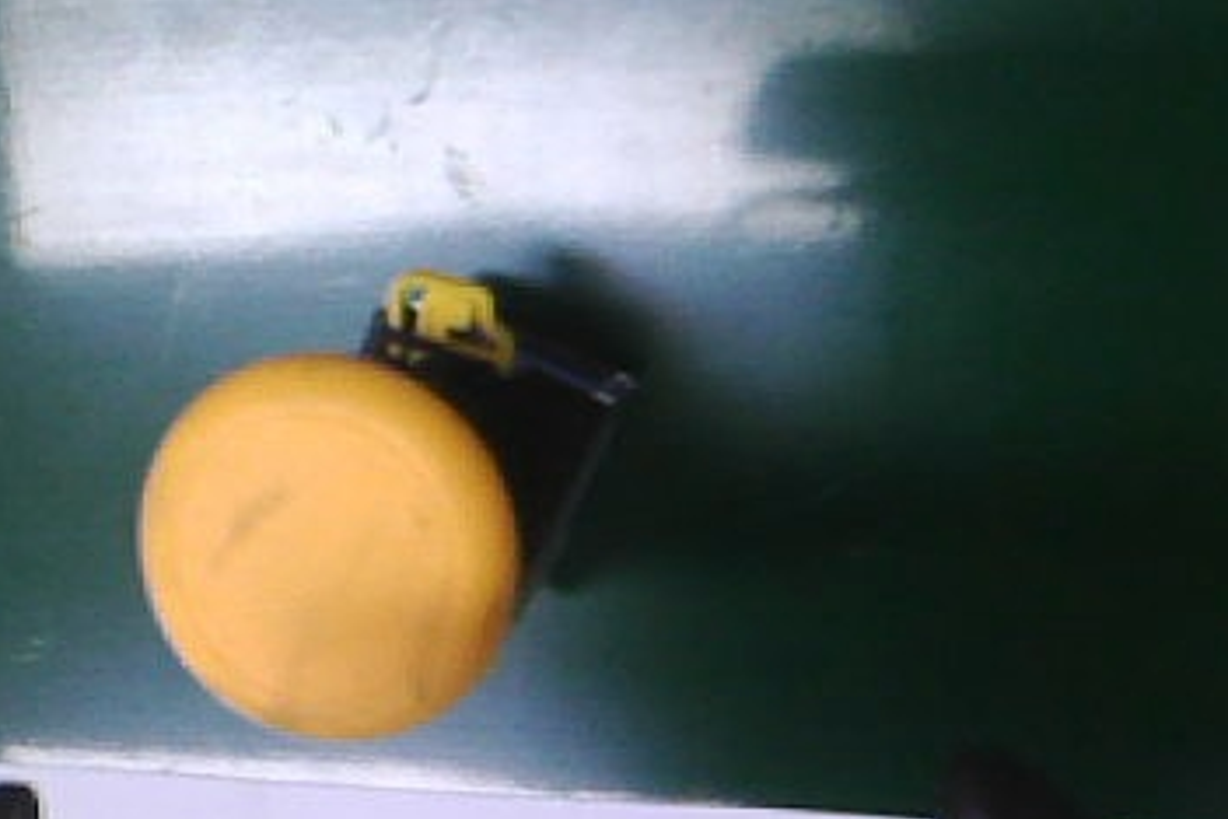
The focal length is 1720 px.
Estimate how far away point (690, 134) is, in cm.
22.0
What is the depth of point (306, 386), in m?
0.15
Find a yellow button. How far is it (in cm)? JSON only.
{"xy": [327, 526], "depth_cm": 15.0}
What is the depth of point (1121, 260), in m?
0.21
